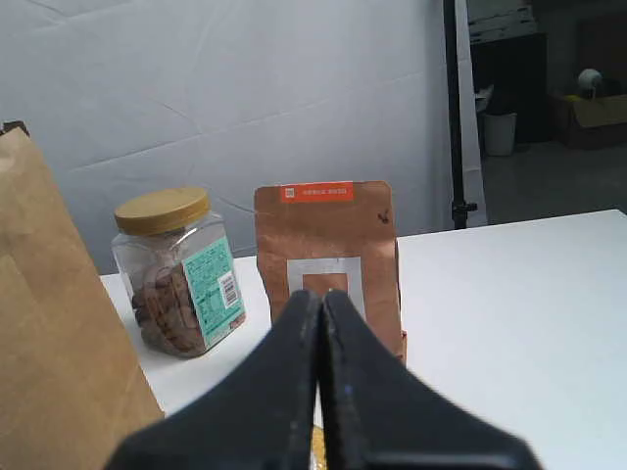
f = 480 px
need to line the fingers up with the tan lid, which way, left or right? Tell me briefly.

Confirmed: left.

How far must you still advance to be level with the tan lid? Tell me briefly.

35.8 centimetres in the pointing direction.

